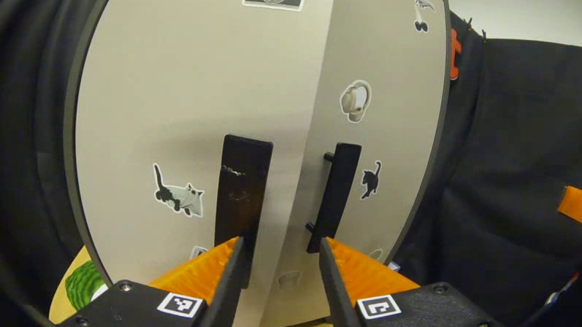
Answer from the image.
<question>Report the depth value at the spot at pixel <220, 76>. I need it in centimetres.</question>
<answer>about 10.8 cm</answer>
<question>How far apart, point to point, are the spot at pixel <257, 9> and the spot at pixel <220, 76> (centimetres)?</question>
<answer>about 4.6 cm</answer>
<question>Where along the depth axis is the spot at pixel <183, 106>, counting from the camera (centimetres)?</question>
<answer>about 11.2 cm</answer>
